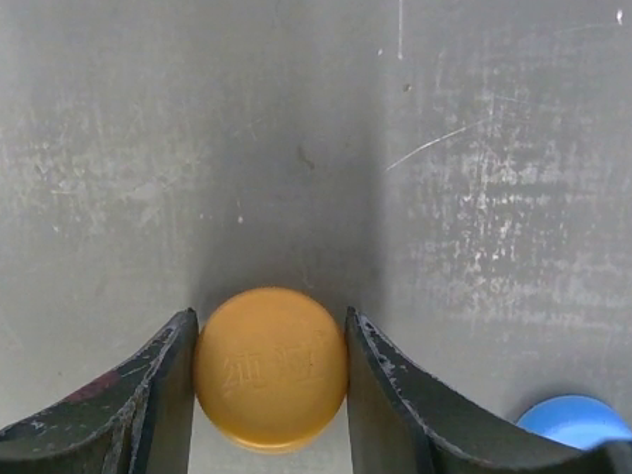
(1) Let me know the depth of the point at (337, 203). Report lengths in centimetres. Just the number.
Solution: 14.3
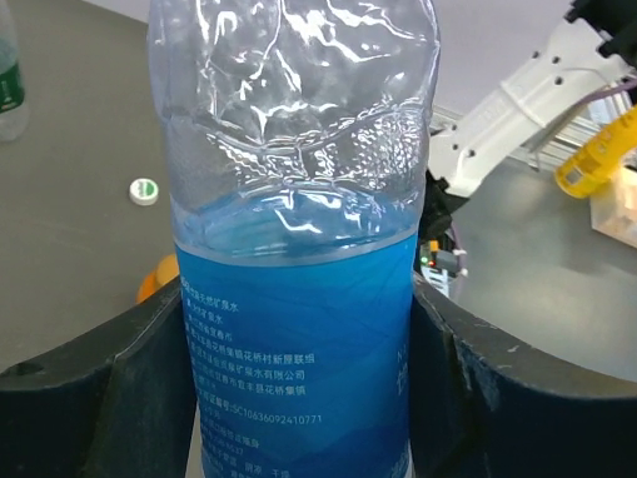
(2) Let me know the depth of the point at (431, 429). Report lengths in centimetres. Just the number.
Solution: 10.7
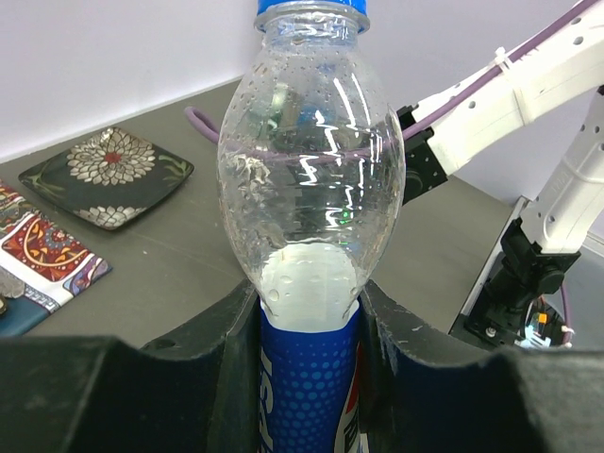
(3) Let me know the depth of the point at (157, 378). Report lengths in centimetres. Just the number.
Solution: 4.6
